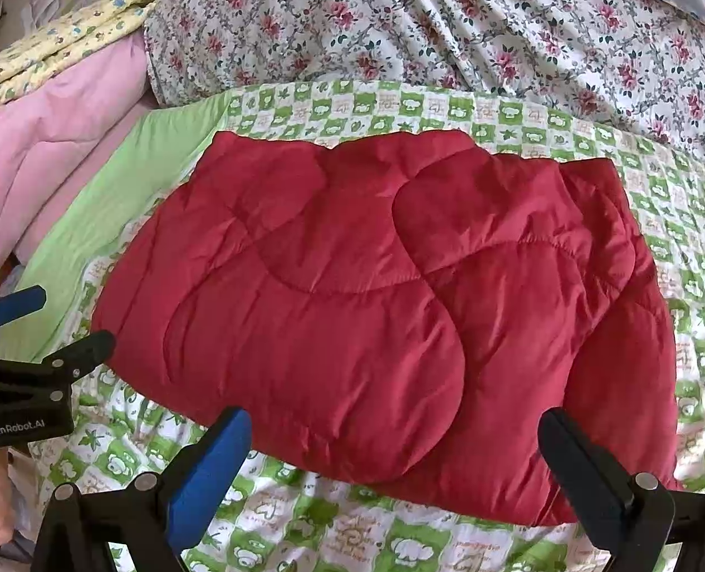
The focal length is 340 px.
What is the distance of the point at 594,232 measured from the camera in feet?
0.701

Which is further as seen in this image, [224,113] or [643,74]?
[224,113]

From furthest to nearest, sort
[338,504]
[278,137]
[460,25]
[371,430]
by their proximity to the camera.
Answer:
[278,137]
[460,25]
[338,504]
[371,430]

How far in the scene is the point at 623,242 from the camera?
20.2 cm

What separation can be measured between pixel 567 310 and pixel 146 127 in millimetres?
941

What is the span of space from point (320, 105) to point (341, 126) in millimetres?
73

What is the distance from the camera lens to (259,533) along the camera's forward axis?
0.703 ft

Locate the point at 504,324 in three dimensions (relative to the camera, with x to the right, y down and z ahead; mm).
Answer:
(83, 21, 176)

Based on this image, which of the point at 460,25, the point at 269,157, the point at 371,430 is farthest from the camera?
the point at 460,25

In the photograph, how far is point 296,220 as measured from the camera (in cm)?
25.3

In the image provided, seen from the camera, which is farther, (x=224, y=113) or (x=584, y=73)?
(x=224, y=113)

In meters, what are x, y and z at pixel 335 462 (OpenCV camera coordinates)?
(-0.012, 0.099, 0.176)

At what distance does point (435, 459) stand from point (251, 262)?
173 millimetres

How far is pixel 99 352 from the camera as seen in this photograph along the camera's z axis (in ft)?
0.525

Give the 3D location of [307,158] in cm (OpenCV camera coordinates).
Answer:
(-4.4, -11.9, 30.5)

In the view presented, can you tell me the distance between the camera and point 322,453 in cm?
17.8

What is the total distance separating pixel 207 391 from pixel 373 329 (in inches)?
4.60

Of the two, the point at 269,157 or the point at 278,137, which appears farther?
the point at 278,137

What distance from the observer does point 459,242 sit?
0.216m

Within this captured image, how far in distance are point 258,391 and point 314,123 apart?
20.16 inches

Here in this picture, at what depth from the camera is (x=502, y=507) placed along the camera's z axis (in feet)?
0.453

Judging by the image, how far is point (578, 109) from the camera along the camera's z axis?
1.426ft

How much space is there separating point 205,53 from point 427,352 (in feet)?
2.478
